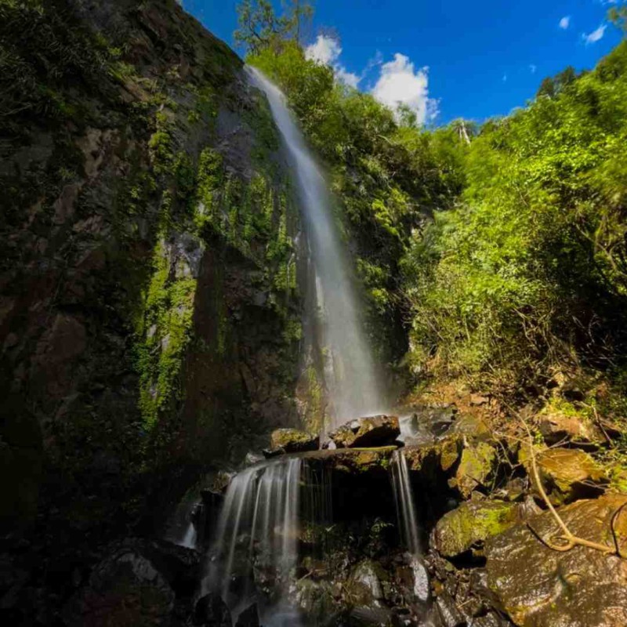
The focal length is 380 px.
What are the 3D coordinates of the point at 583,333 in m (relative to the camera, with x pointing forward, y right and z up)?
(7.99, 5.63, -0.42)

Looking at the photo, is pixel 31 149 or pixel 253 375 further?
pixel 253 375

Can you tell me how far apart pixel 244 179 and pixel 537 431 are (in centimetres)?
891

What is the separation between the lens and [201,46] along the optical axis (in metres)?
12.0

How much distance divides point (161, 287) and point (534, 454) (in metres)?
6.75

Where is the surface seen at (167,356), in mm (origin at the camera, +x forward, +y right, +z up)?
(6699, -2555, -747)

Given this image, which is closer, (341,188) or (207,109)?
(207,109)

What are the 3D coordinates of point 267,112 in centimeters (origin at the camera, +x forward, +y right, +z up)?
(1319, -158, 692)

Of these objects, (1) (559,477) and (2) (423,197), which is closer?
(1) (559,477)

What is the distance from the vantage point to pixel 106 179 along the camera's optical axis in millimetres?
6867

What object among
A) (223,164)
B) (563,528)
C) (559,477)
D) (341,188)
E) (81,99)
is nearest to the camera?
(563,528)

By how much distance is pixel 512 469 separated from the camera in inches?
266

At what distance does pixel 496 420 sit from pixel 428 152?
1733 cm

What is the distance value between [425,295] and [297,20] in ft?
66.0

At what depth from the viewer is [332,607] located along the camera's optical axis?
5.25 meters

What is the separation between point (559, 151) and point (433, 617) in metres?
8.24

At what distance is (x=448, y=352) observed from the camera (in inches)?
445

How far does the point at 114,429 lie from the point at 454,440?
5.83 meters

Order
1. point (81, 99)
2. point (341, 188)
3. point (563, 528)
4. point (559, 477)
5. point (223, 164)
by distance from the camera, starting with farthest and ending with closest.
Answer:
point (341, 188), point (223, 164), point (81, 99), point (559, 477), point (563, 528)

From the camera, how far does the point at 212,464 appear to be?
740cm

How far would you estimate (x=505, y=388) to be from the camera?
8844mm

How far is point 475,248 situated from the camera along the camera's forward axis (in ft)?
35.2

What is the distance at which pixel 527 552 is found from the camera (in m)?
5.17
